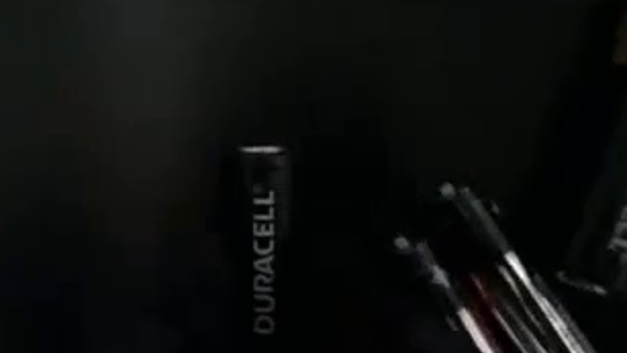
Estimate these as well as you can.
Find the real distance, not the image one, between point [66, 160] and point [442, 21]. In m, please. ~0.056 meters
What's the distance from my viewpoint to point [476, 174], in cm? ~9.6 centimeters
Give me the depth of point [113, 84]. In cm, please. ~9.1 centimeters
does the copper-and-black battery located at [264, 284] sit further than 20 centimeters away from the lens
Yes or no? no
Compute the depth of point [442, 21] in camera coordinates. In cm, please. ~9.3 centimeters
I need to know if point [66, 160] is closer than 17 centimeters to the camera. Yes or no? yes
